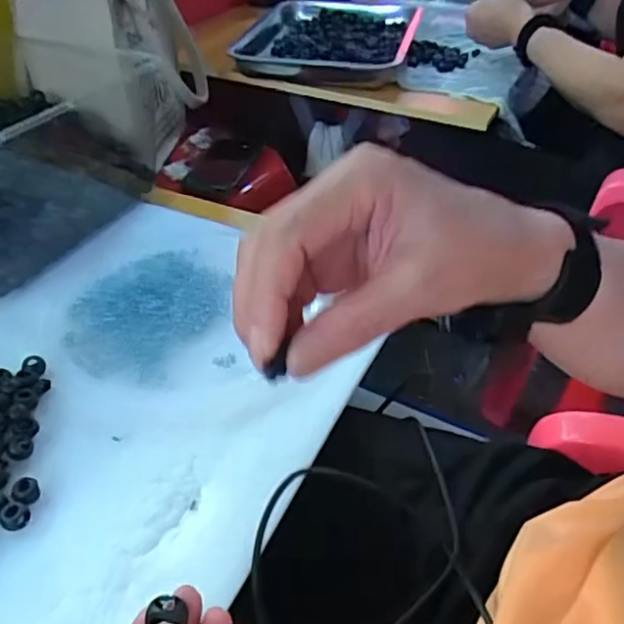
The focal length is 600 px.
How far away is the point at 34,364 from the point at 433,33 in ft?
3.197

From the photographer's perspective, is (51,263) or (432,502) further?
(51,263)

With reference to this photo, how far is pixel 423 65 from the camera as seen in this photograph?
0.971 meters

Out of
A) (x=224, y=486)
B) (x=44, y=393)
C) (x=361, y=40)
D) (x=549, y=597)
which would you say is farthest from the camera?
(x=361, y=40)

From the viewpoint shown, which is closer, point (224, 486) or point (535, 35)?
point (224, 486)

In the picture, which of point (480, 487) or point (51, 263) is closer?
point (480, 487)

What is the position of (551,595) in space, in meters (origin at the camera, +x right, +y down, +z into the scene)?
(0.133, 0.157, 0.327)

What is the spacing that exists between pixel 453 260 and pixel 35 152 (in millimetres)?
594

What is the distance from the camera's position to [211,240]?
0.662m

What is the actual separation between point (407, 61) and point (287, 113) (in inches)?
9.47

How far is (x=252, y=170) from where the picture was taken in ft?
2.897

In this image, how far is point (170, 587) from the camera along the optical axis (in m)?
0.375

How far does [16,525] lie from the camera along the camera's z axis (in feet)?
1.280

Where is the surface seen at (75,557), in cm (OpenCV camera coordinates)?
(-15.6, 16.3, 38.4)

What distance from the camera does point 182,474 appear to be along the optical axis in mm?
434

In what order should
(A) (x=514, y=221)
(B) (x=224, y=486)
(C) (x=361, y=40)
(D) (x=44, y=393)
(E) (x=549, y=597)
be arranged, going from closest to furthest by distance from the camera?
(A) (x=514, y=221) → (E) (x=549, y=597) → (B) (x=224, y=486) → (D) (x=44, y=393) → (C) (x=361, y=40)

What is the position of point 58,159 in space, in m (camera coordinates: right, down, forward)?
(-0.290, -0.173, 0.694)

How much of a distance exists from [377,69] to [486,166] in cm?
21.5

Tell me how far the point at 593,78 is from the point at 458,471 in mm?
573

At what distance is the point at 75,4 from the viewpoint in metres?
0.713

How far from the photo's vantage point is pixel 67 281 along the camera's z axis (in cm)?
59.5

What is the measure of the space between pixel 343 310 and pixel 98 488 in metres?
0.288

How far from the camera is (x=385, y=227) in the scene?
23.7 cm
